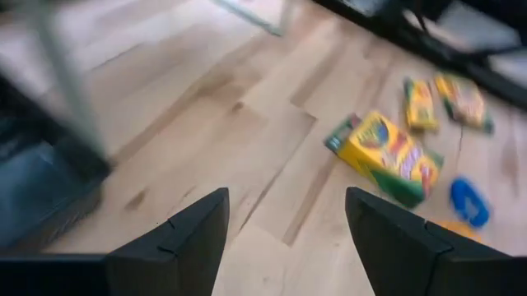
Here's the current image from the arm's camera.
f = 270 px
Query: Which edge of the photo, right or left, is the yellow-and-green crayon box @ <372, 145> farther from?
a) left b) right
Result: a
Query: If this photo were rotated 90 degrees clockwise, would the yellow crayon box @ <422, 119> end up nearer the top or bottom?
a) top b) bottom
Result: b
